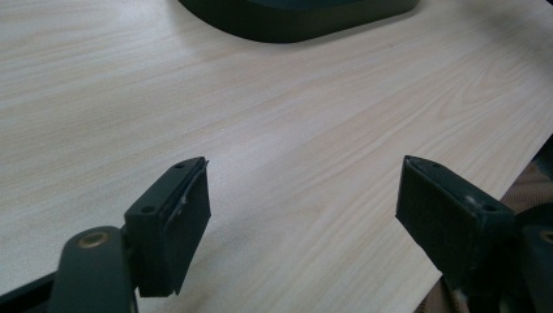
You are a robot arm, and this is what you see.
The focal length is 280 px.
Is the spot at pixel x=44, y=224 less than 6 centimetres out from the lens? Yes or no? No.
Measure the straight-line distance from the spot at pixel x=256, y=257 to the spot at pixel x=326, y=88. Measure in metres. My estimate is 0.131 metres.
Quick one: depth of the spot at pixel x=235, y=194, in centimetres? Roughly 15.0 centimetres.
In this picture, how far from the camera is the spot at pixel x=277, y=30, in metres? 0.205 metres from the camera.
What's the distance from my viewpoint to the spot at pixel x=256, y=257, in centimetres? Maybe 13.8 centimetres.
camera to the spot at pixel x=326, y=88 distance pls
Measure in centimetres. It's 20.8 centimetres away.
